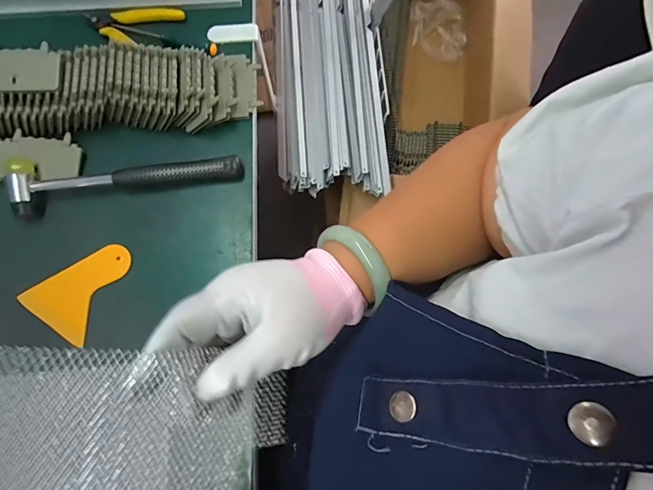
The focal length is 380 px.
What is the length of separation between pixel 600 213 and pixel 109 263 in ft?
1.34

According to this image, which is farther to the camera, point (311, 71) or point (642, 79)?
point (311, 71)

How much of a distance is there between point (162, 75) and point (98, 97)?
0.231ft

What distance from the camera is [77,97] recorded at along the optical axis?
0.40m

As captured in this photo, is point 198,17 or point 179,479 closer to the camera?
point 179,479

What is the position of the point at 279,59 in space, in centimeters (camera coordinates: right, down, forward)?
(-8.0, -31.3, 63.6)

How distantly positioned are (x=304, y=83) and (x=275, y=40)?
9.7 centimetres

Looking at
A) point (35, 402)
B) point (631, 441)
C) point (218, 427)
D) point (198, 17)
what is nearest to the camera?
point (631, 441)

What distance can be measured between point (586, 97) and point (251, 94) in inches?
13.52

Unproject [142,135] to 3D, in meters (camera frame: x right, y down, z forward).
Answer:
(-0.214, -0.127, 0.439)

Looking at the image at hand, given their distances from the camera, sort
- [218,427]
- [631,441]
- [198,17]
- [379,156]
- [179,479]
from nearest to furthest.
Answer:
[631,441] < [179,479] < [218,427] < [198,17] < [379,156]

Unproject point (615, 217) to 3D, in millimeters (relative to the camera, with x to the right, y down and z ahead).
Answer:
(116, -11, 151)

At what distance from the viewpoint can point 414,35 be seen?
36.06 inches

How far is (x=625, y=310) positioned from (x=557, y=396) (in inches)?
1.61

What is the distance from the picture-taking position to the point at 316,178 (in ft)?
1.90

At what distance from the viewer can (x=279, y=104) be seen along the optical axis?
0.61m

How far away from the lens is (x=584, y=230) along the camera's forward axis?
0.16m

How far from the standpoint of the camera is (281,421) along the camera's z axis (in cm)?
25.7

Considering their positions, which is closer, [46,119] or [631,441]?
[631,441]

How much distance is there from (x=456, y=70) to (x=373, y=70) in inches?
15.40

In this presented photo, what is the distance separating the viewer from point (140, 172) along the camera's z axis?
0.40 m

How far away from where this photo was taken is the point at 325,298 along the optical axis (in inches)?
9.09

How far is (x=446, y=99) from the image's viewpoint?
911 mm
